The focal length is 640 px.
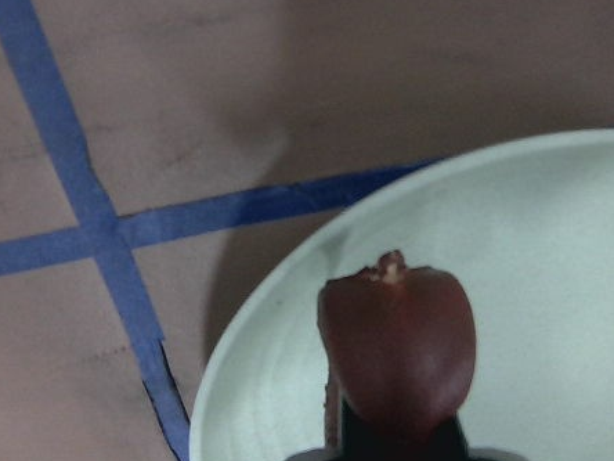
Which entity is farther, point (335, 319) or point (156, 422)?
point (156, 422)

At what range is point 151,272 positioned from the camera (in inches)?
7.20

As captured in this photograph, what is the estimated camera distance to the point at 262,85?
15.6cm

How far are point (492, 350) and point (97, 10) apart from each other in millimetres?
149

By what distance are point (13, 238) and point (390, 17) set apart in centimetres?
11.4

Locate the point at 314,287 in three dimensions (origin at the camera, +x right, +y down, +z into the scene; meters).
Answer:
(0.002, 0.016, 0.178)

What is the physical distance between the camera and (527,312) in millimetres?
195

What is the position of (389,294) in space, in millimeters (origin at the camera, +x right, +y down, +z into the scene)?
(18, 14, 143)

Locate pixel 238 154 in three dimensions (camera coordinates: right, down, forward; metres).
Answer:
(-0.018, -0.020, 0.165)

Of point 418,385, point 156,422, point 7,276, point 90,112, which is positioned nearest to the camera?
point 418,385

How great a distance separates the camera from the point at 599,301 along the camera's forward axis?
19.4 cm

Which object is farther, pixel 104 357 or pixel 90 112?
pixel 104 357

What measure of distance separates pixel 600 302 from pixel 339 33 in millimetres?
117

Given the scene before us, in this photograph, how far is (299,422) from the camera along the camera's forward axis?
0.685ft

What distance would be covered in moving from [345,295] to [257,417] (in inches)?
2.94

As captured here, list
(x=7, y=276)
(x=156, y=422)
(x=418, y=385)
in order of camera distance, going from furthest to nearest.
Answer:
(x=156, y=422), (x=7, y=276), (x=418, y=385)

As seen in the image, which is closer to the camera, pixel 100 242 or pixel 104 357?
pixel 100 242

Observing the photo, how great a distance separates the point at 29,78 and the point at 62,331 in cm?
7.7

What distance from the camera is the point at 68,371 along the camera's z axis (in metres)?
0.201

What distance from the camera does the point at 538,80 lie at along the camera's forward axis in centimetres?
15.8

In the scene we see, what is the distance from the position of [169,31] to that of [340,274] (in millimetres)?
78

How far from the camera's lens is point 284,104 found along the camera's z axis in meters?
0.159

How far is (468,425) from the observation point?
21.9 centimetres
